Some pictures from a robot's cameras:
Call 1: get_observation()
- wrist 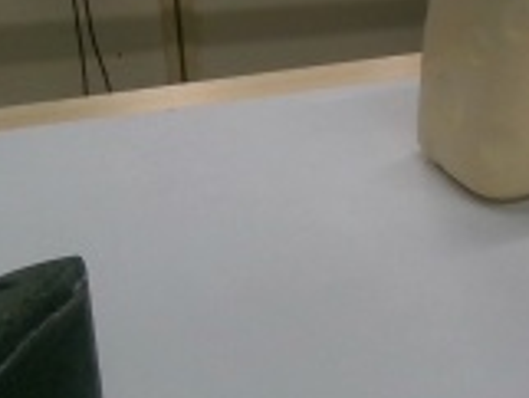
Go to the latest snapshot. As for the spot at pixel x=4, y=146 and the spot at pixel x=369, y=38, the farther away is the spot at pixel x=369, y=38.
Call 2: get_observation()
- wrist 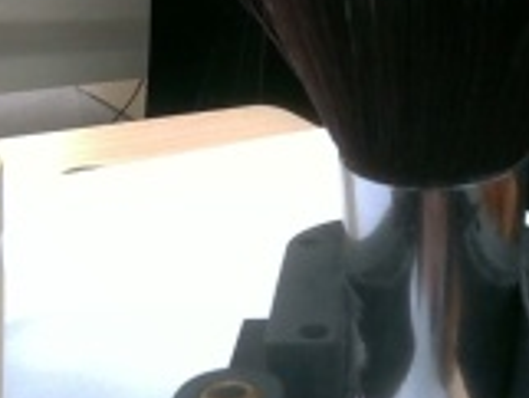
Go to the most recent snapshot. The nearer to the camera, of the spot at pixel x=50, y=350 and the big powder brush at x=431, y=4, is the big powder brush at x=431, y=4.
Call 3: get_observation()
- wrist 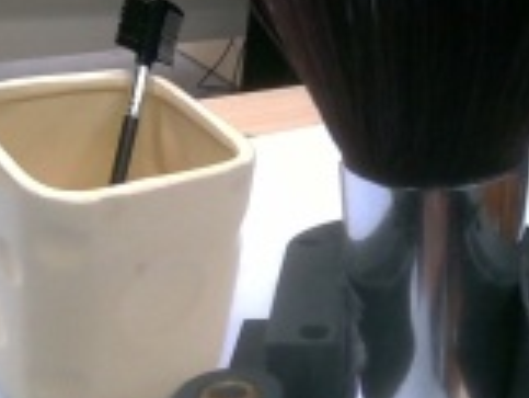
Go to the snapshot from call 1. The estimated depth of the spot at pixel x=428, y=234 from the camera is 32.5 centimetres.
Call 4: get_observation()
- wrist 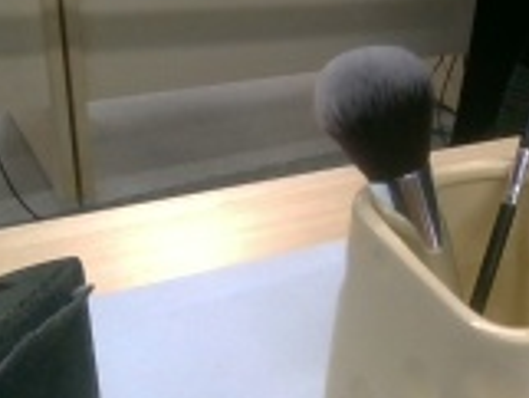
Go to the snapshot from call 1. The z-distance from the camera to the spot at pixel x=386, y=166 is 38.8 centimetres.
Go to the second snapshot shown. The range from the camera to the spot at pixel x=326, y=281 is 8.9 centimetres.
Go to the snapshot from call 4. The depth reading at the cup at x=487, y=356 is 17.3 centimetres.
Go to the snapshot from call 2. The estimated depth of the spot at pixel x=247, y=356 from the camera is 8.5 centimetres.
